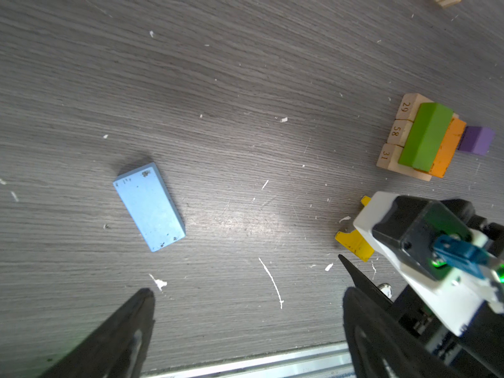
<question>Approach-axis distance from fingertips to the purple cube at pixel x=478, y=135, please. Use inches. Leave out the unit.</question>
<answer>7.4</answer>
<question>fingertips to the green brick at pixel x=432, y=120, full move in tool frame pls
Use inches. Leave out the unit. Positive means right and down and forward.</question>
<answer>[7.3, -1.8, 5.7]</answer>
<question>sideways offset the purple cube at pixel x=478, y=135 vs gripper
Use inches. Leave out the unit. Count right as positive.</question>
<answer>11.4</answer>
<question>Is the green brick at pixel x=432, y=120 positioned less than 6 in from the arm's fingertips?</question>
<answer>No.</answer>
